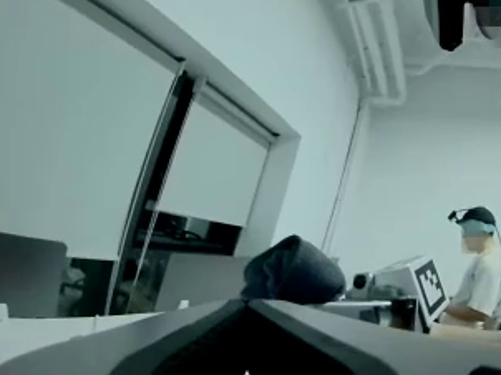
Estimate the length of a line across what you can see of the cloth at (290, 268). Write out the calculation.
True size ≈ 9.9 cm
Opposite edges: (245, 264), (344, 274)
Size in pixels = √((344 - 245)² + (274 - 264)²) = 100 px
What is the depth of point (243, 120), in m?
1.34
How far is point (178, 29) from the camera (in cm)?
76.4
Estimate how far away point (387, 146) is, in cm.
230.1
